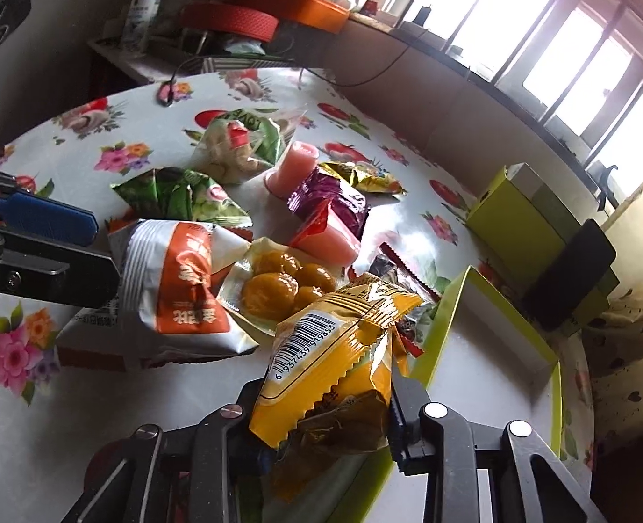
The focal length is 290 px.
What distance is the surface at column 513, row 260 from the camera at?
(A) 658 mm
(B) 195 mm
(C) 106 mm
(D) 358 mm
D
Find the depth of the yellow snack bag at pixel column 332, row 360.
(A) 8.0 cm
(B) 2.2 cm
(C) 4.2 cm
A
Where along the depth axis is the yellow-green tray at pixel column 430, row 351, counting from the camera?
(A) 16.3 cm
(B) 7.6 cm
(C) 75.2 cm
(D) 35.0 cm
A
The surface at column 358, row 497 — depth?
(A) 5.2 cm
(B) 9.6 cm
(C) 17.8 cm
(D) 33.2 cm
B
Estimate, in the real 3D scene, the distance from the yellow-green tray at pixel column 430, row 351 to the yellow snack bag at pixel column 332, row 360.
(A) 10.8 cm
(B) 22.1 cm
A
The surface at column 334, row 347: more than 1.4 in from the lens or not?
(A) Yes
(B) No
A
